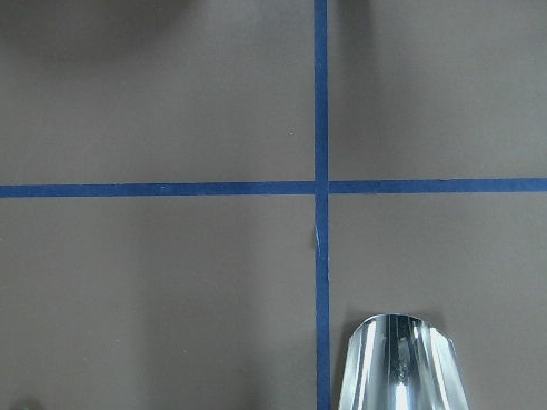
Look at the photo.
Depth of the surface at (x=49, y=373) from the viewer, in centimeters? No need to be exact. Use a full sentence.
From the lens, the surface at (x=49, y=373) is about 40 centimeters away.

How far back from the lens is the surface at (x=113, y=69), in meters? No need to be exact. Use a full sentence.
Seen from the camera, the surface at (x=113, y=69) lies at a depth of 0.40 meters.

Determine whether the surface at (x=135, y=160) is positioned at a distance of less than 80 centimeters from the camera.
Yes.

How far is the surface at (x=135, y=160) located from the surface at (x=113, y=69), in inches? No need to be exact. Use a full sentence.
The surface at (x=135, y=160) and the surface at (x=113, y=69) are 3 inches apart.

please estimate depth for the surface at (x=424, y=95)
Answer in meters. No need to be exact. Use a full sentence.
Relative to the camera, the surface at (x=424, y=95) sits at a depth of 0.39 meters.

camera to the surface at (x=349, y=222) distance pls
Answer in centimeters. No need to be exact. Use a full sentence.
The surface at (x=349, y=222) is at a depth of 39 centimeters.

